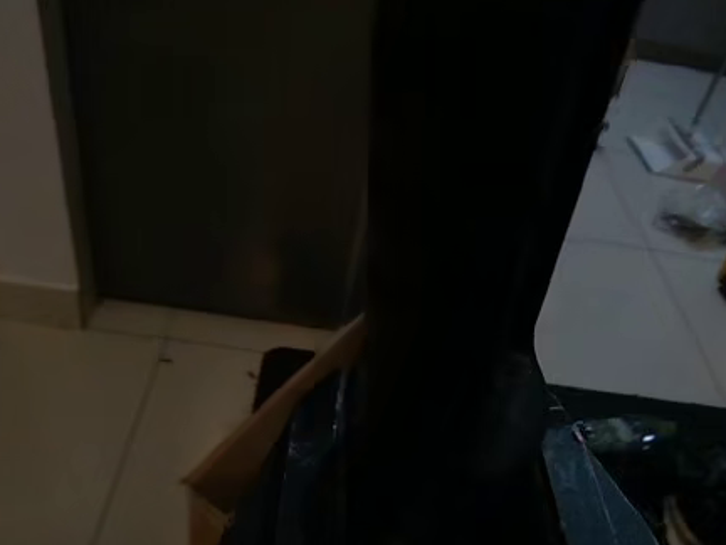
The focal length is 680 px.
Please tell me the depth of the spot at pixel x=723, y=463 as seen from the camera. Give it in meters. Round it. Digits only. 1.00
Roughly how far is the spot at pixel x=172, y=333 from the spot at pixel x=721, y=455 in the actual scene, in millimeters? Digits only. 929
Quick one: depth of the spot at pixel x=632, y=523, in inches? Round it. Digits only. 3
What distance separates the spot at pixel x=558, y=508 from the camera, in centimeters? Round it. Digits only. 7
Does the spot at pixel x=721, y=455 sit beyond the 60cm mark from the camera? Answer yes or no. yes
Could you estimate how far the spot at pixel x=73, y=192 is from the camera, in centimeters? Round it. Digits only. 104
